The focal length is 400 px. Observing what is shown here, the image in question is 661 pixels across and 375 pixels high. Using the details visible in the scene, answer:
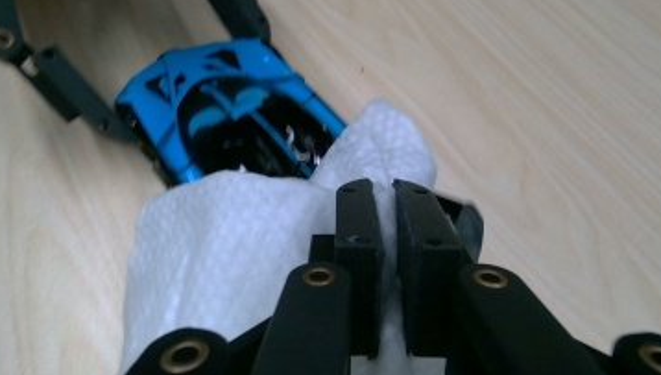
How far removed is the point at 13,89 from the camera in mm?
175

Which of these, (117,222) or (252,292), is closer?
(252,292)

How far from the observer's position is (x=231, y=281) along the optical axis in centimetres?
9.0

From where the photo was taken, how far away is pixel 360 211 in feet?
0.259

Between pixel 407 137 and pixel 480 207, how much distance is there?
7.6 centimetres

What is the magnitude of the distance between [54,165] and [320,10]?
0.149 meters

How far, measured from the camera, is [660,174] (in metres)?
0.179

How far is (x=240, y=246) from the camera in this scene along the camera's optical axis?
0.091m

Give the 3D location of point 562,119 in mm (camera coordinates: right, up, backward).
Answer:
(114, 33, -192)

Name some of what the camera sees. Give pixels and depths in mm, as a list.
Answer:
- white wipe (228, 246): 91 mm

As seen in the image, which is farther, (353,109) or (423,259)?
(353,109)

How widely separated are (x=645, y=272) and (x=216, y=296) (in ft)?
0.533

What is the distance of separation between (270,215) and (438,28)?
17.4cm

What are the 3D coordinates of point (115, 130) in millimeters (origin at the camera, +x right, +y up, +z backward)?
(-77, 21, -146)

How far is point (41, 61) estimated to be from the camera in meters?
0.133

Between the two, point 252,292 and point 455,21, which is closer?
point 252,292

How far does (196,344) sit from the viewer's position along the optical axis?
0.055 meters

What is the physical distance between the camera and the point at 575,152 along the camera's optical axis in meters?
0.182
